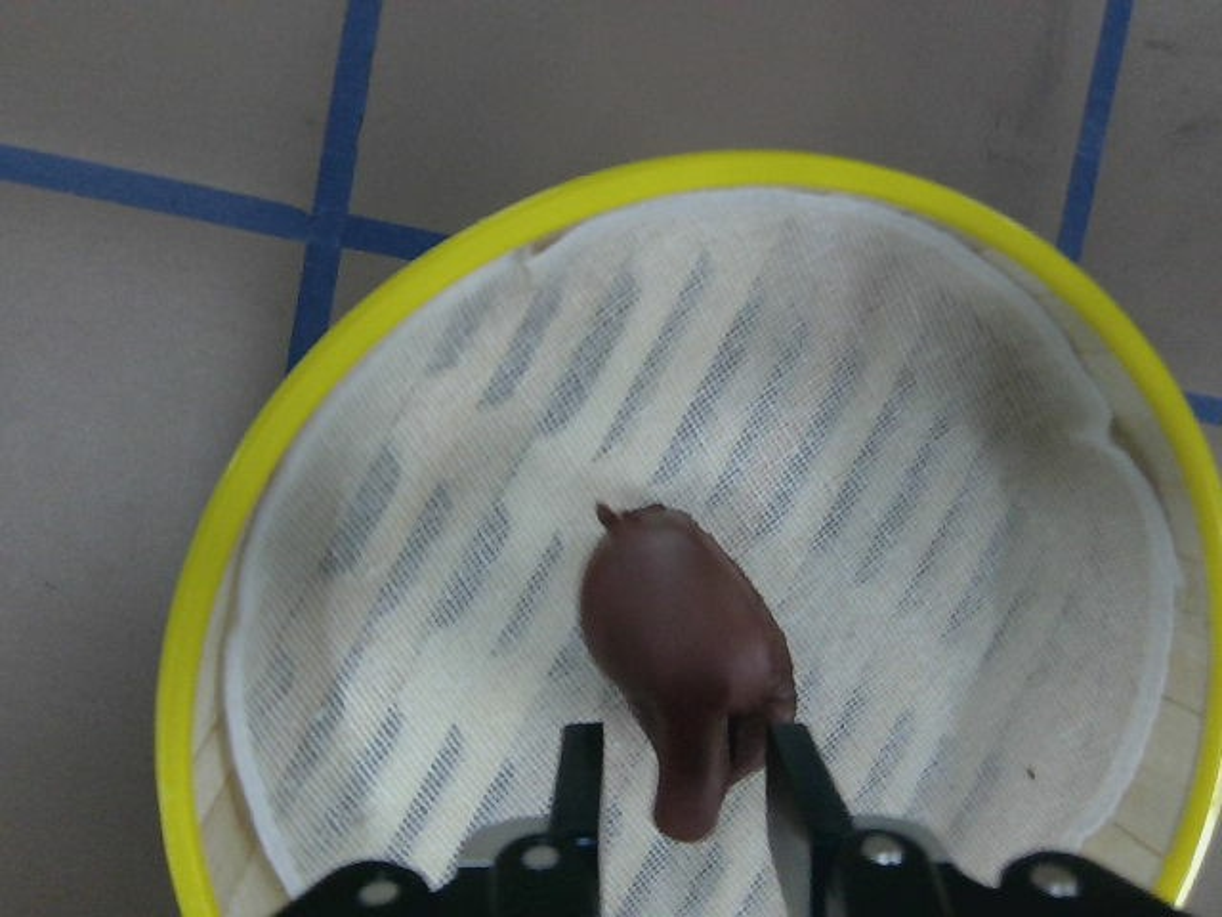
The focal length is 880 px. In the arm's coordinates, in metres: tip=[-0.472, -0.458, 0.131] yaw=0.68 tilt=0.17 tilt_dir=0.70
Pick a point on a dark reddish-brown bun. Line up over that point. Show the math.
Dark reddish-brown bun: at (680, 642)
Spot straight below the gripper: (668, 750)
Offset right in the image ≈ 0.001 m
Offset up in the image ≈ 0.022 m
Image right, in the arm's axes = (cos(yaw), sin(yaw)) = (cos(0.68), sin(0.68)) = (0.778, 0.629)
Image up, in the arm's axes = (-sin(yaw), cos(yaw)) = (-0.629, 0.778)
Move = offset right · image right + offset up · image up = 0.001 · (0.778, 0.629) + 0.022 · (-0.629, 0.778) = (-0.013, 0.018) m
Target = tip + move = (-0.472, -0.458) + (-0.013, 0.018) = (-0.485, -0.440) m
Length of the move = √((-0.013)² + 0.018²) = 0.022 m
Lined up before moving (within 0.02 m)? 0.022 ≥ 0.02, so no
